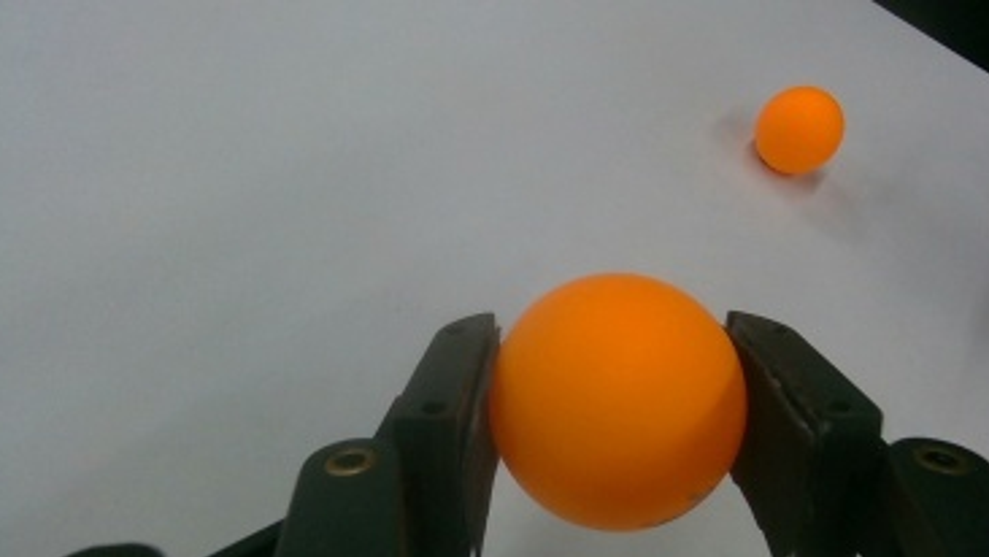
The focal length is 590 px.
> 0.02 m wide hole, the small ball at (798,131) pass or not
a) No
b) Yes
a
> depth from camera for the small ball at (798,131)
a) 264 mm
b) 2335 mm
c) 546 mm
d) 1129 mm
a
